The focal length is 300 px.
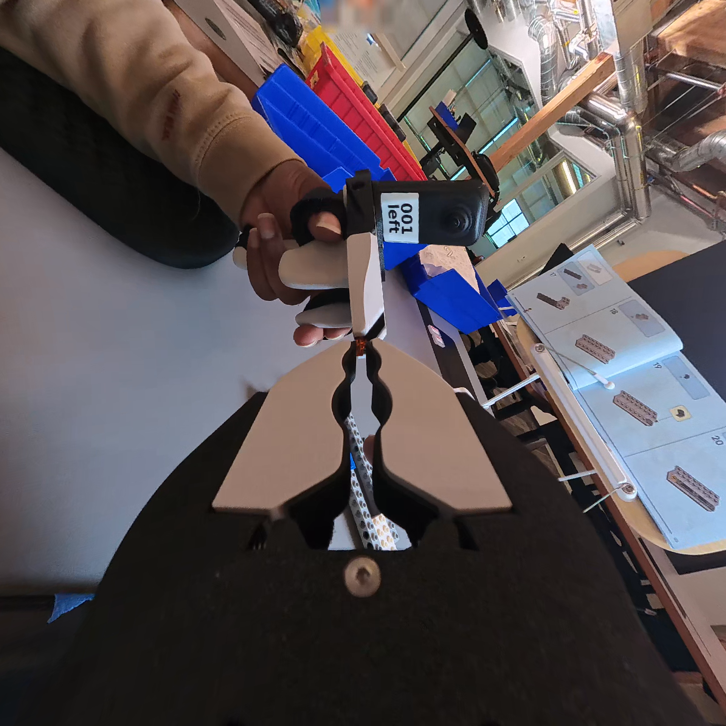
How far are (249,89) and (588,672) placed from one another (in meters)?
0.746

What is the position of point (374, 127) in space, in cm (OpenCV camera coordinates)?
(2.5, -50.2, 65.1)

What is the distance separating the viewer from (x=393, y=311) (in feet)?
1.753

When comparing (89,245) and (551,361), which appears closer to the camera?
(89,245)

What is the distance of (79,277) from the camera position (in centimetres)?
18.6

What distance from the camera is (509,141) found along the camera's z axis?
3.861 meters

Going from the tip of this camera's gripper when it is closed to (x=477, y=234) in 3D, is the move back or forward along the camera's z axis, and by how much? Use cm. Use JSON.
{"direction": "forward", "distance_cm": 9.0}

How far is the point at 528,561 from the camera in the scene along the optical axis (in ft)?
0.180

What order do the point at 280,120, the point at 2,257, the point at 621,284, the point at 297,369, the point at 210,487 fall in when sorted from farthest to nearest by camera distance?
the point at 280,120 → the point at 621,284 → the point at 2,257 → the point at 297,369 → the point at 210,487

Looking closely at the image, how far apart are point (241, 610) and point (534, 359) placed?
47.7 cm

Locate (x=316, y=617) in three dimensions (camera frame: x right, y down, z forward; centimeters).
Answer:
(-0.7, 3.8, 4.5)

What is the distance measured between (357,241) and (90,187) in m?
0.193

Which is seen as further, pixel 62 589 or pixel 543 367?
pixel 543 367

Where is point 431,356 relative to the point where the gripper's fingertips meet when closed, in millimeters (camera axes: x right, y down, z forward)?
(126, -5, 418)

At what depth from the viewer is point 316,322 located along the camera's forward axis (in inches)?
7.27

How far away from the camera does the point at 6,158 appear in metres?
0.189

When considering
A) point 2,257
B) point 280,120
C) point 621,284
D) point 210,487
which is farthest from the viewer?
point 280,120

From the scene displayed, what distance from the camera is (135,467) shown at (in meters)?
0.159

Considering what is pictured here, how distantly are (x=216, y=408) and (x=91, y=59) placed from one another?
0.246 metres

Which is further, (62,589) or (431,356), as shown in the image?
(431,356)

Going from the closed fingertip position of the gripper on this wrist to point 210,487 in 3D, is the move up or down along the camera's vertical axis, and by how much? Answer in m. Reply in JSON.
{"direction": "down", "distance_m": 0.036}

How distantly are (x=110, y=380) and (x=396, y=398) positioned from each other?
0.170 m

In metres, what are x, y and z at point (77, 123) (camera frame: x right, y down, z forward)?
(-0.205, -0.172, 0.218)

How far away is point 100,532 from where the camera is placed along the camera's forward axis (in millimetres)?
137

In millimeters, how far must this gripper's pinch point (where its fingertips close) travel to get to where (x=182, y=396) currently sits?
129

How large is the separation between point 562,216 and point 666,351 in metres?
5.339

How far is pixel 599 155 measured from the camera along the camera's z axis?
4320 mm
